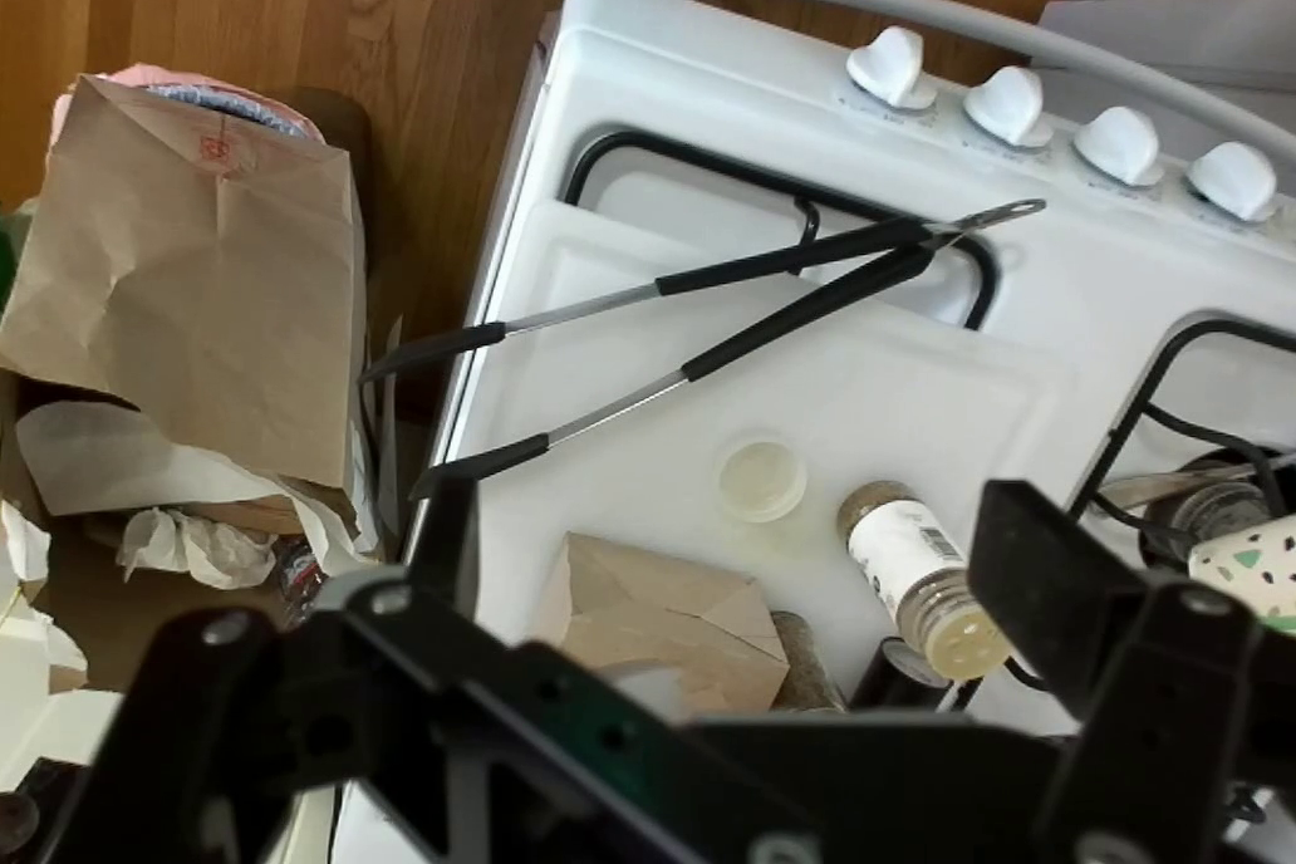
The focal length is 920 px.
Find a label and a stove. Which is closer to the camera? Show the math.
Label: at (906, 548), depth ~ 42.3 cm
Stove: at (1094, 241), depth ~ 46.9 cm
Depths: 42.3 < 46.9
Answer: label
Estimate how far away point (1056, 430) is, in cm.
51.0
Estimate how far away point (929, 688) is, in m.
0.488
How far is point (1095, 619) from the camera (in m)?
0.125
